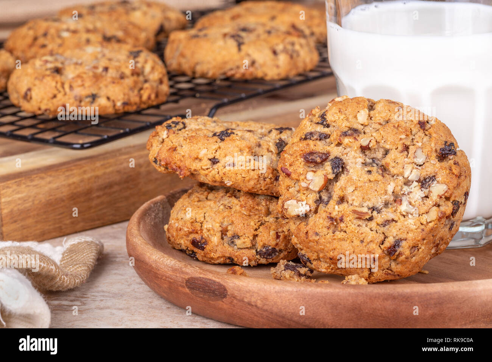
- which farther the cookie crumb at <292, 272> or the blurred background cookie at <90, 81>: The blurred background cookie
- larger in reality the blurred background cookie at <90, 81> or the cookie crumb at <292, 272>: The blurred background cookie
